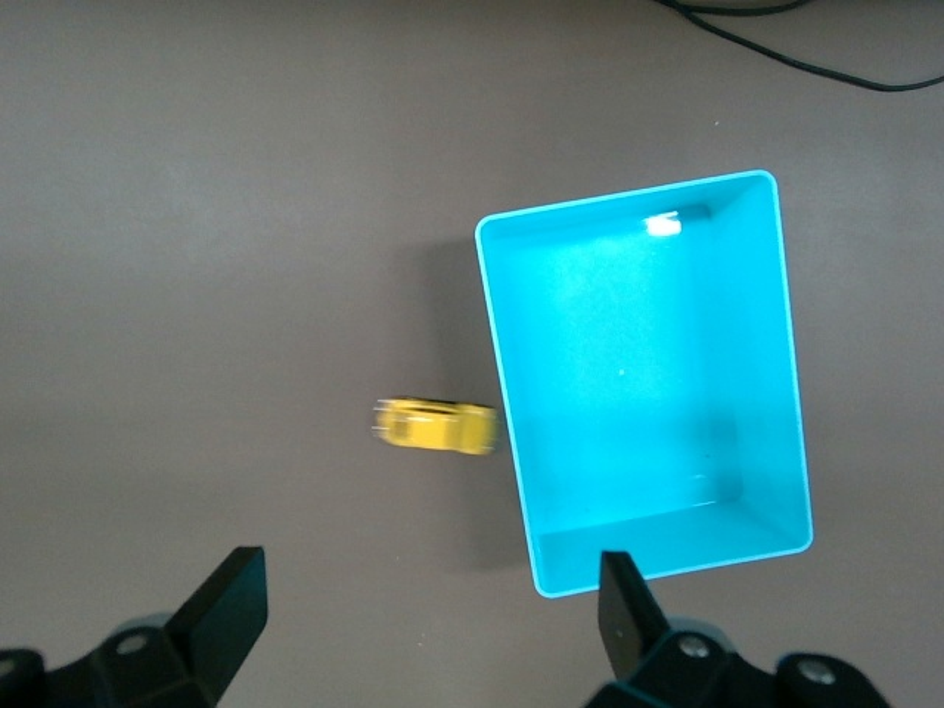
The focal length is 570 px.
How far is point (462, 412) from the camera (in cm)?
54.0
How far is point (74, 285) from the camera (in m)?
0.536
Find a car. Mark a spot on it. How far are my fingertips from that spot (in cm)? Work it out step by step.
Where the fingertips would meet: pixel (437, 564), depth ~ 16.4 cm
Car: pixel (432, 428), depth ~ 53.0 cm
Forward = object depth - fingertip depth = 53.0 - 16.4 = 36.6 cm
Right of the fingertips ~ -2.9 cm
Down from the fingertips ~ 0.7 cm
Distance = sqrt(forward**2 + right**2 + down**2) = sqrt(36.6**2 + (-2.9)**2 + 0.7**2) = 36.7 cm
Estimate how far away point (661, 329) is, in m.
0.555
